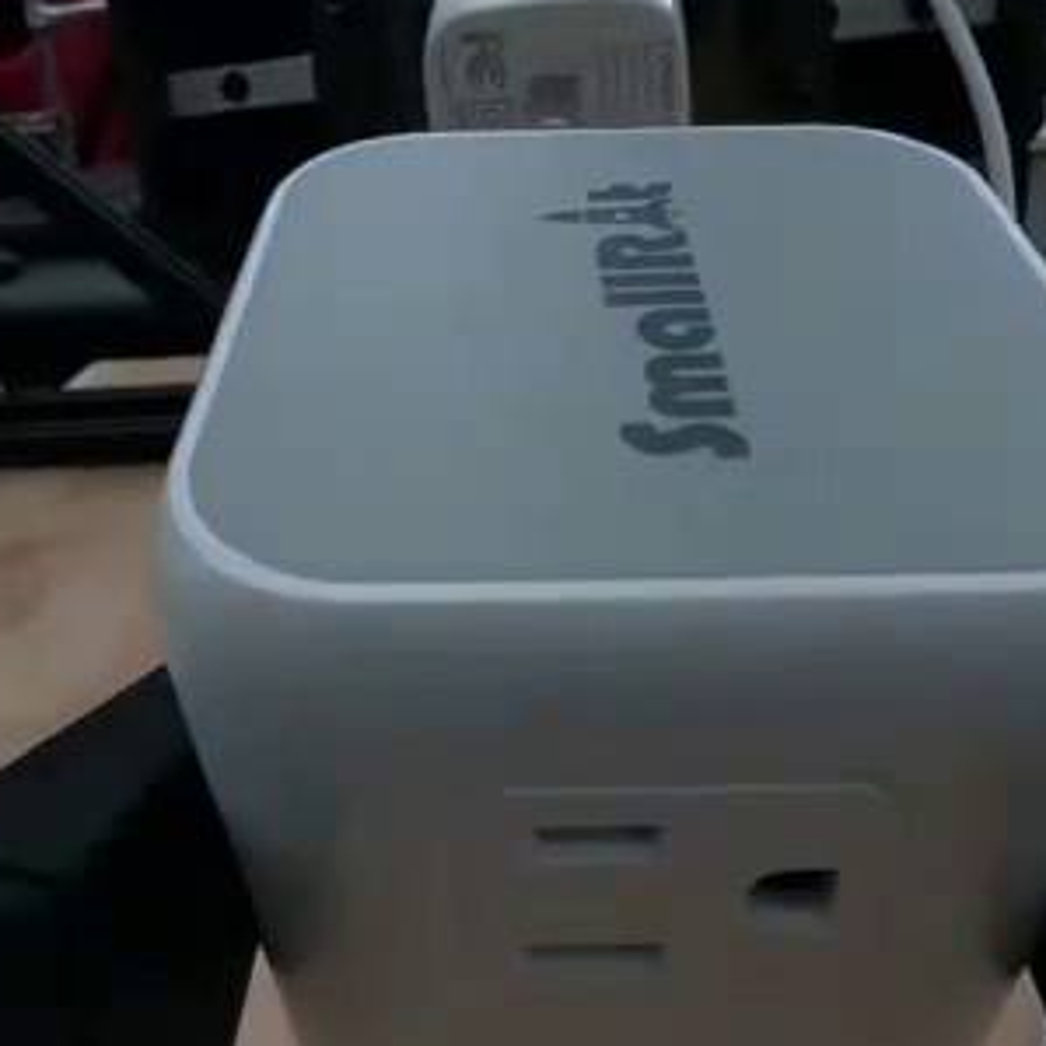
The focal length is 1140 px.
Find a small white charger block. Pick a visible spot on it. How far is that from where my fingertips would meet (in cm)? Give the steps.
Where the fingertips would meet: pixel (623, 660), depth ≈ 10.9 cm
Small white charger block: pixel (554, 26), depth ≈ 14.9 cm
Forward = object depth - fingertip depth = 14.9 - 10.9 = 4.0 cm
Right of the fingertips ≈ -0.5 cm
Down from the fingertips ≈ -7.7 cm
Distance = √(forward² + right² + down²) = √(4.0² + (-0.5)² + (-7.7)²) = 8.7 cm
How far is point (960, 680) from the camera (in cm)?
6.2
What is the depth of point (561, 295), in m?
0.082
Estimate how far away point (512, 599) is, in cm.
6.2
